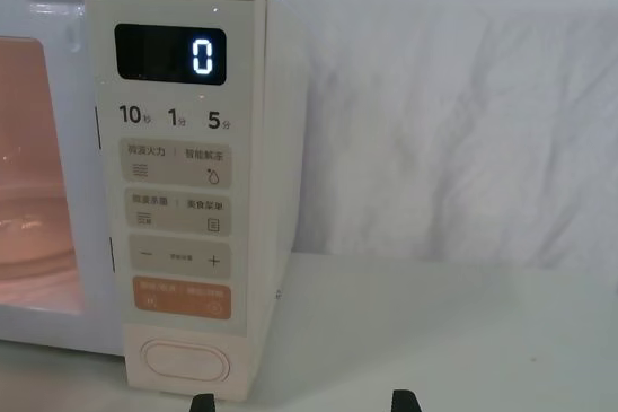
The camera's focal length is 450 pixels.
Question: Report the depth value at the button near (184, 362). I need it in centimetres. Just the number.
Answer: 28.0

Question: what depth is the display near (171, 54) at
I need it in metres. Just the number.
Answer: 0.205

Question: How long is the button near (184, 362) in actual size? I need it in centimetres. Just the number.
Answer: 5.7

